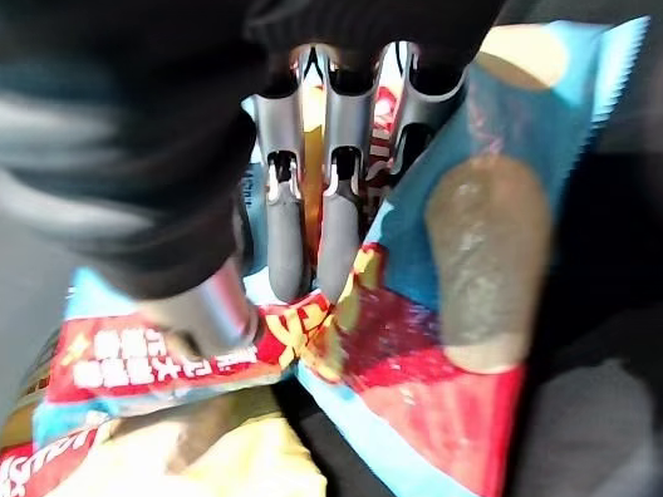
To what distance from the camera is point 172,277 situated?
0.237 feet

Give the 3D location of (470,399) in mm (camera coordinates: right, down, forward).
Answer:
(37, 41, 111)

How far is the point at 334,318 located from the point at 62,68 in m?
0.095

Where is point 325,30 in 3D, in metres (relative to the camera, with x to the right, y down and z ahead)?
(-0.001, -0.039, 0.074)

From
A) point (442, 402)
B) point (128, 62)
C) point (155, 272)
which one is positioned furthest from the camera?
point (442, 402)

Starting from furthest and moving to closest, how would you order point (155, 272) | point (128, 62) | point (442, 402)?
point (442, 402)
point (155, 272)
point (128, 62)

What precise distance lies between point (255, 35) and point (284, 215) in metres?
0.069

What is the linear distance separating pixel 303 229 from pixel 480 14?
73 millimetres

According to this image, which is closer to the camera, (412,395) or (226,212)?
(226,212)

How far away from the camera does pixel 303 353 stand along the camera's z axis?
12.3 centimetres

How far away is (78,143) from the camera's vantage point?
0.155 ft

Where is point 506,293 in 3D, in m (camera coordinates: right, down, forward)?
(0.048, 0.013, 0.116)

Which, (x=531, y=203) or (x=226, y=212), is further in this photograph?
(x=531, y=203)

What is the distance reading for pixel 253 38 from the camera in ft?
0.200

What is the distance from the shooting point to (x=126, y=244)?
61 millimetres

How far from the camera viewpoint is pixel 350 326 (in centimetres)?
11.9

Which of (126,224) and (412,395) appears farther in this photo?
(412,395)

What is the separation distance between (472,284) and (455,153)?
38 mm

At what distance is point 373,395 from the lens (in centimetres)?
11.5

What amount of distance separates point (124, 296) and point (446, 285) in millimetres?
85

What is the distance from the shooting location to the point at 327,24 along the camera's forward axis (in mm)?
72

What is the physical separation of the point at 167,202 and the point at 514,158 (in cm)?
10.3

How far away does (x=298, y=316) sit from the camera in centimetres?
12.4
